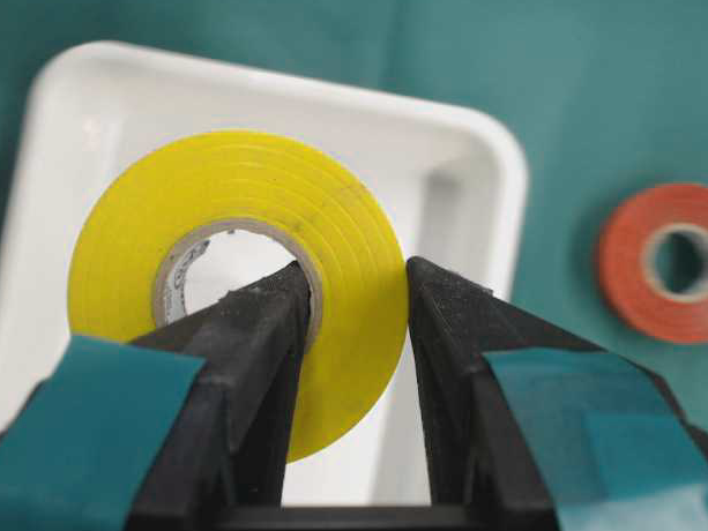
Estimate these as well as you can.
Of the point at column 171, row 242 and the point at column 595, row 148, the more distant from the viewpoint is the point at column 595, row 148.
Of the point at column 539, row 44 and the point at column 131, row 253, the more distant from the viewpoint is the point at column 539, row 44.
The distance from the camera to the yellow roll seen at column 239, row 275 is 367 mm.
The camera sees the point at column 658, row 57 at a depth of 364 mm.
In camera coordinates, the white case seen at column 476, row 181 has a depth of 350 mm.
